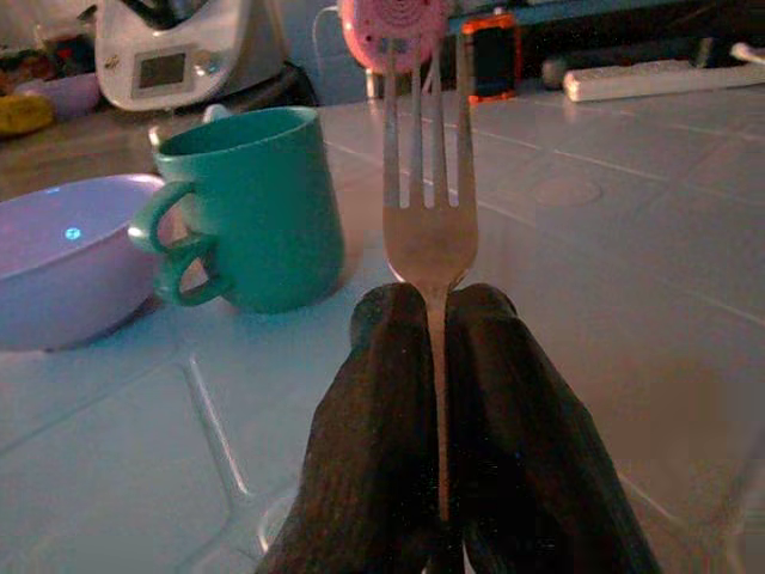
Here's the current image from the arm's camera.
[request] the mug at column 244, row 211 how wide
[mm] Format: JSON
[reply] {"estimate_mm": 91}
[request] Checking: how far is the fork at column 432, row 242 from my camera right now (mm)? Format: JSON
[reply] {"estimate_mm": 115}
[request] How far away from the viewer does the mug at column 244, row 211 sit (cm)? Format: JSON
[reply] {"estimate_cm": 21.3}
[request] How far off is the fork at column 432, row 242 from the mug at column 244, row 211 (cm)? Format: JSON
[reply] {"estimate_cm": 12.4}
